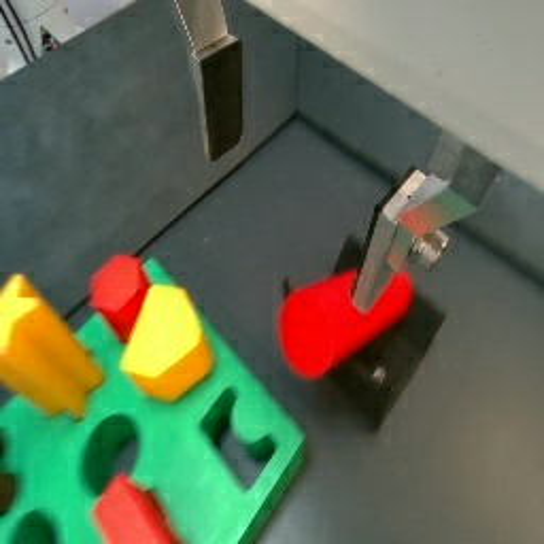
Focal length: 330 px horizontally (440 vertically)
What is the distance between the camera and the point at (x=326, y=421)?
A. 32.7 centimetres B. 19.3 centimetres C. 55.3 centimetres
A
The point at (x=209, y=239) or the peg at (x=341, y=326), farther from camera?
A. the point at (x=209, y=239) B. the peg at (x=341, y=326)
A
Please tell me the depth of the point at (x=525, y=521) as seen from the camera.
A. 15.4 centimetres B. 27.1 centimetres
B
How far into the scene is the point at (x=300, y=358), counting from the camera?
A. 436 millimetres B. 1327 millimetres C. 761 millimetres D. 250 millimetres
D
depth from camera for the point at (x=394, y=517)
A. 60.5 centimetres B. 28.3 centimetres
B
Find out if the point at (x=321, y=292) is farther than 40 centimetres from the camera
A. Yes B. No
B
